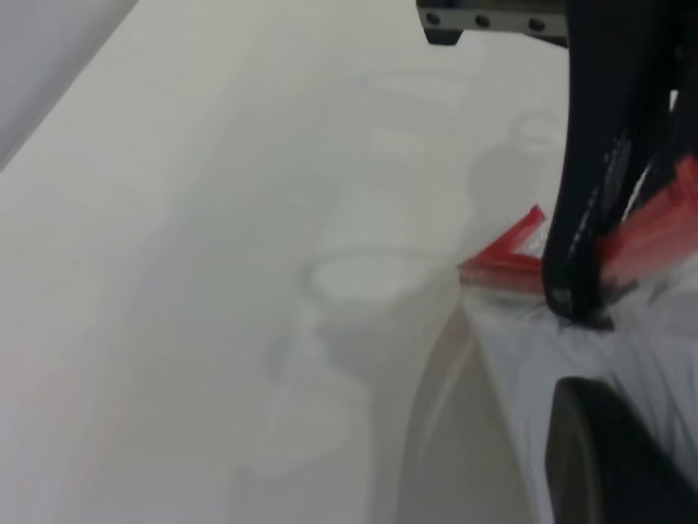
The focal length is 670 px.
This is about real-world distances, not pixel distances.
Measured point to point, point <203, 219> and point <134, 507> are 14.4cm apart.
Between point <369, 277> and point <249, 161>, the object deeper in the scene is point <249, 161>.
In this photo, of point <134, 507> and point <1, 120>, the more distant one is point <1, 120>.
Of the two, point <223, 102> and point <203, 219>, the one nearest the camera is point <203, 219>.
